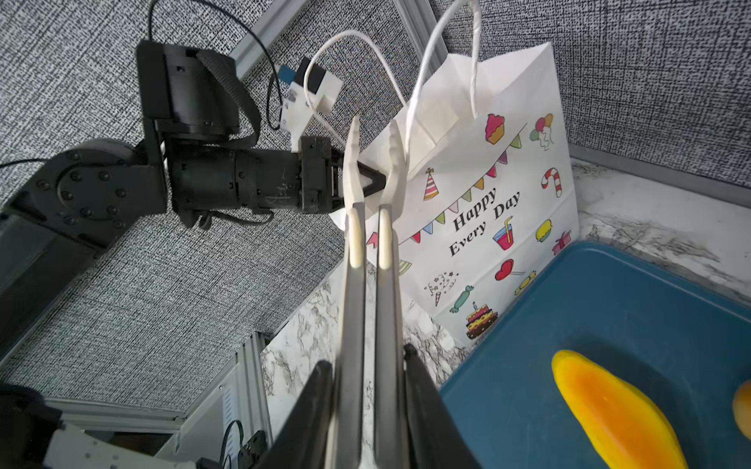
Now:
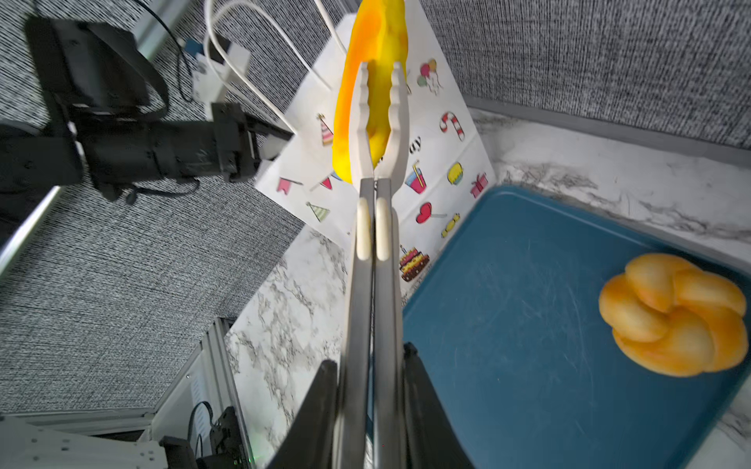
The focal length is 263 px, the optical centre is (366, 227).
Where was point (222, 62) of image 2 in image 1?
[315, 92]
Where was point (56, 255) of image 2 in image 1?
[127, 256]
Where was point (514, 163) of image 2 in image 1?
[603, 217]
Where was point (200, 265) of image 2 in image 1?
[247, 279]
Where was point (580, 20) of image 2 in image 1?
[705, 71]
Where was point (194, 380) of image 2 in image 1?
[227, 392]
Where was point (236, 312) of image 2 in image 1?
[273, 328]
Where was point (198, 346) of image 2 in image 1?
[233, 357]
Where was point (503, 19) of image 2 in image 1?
[601, 64]
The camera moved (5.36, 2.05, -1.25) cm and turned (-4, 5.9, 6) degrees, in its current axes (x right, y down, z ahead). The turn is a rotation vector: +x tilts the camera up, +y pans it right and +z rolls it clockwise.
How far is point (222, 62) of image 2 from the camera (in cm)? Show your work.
Match in image 1: (315, 92)
Lens distortion: small, but non-square pixels can throw off triangulation
Depth by eye ≈ 27.8 cm
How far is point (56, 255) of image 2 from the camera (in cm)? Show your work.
Match in image 1: (127, 256)
Lens distortion: small
With the camera's turn undone = (127, 256) rotated by (4, -5.9, -6) degrees = (79, 268)
Parallax in x = 79 - 56 = 23 px
Pixels from centre = 79 - 366 = -287 px
Depth = (focal length × move right - pixels from centre × move ahead) / parallax = (263 × 5.36 - (-287) × (-1.25)) / 23 = (1409.68 - 358.75) / 23 = 1050.93 / 23 = 45.7 cm
